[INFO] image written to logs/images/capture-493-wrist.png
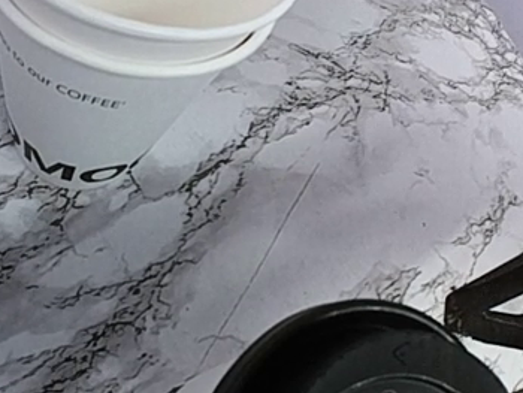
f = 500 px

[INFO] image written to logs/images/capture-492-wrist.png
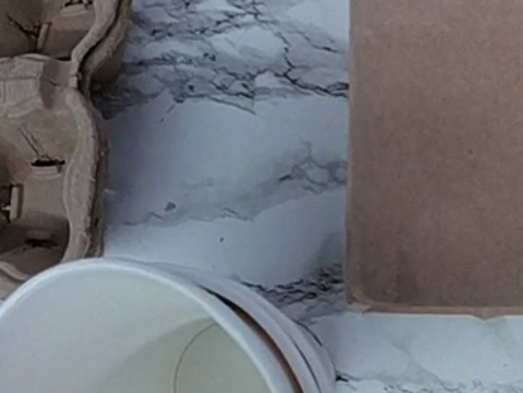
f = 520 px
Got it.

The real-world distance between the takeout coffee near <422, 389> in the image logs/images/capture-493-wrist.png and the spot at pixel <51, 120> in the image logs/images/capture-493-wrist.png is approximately 13.0 centimetres.
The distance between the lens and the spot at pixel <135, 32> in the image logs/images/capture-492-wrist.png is 30.5 centimetres.
